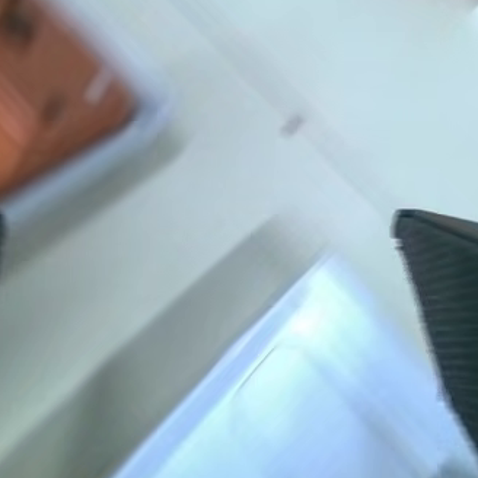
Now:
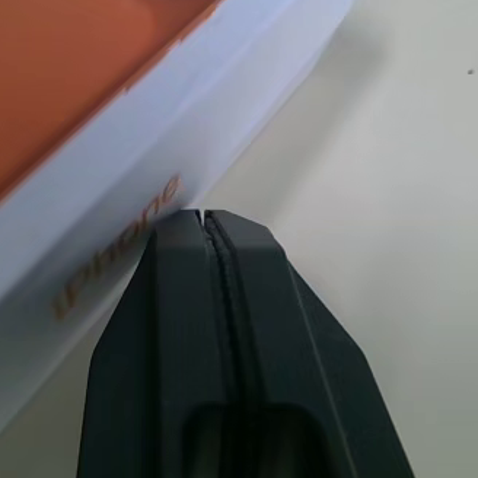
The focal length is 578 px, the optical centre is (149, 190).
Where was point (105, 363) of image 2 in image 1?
on the gripper
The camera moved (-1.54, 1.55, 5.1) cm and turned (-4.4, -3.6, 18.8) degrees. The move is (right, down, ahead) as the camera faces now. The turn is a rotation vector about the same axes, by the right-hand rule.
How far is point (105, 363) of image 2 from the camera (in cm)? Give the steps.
Match in image 1: it moves with the camera, so can't triangulate
Depth by eye: about 6.4 cm
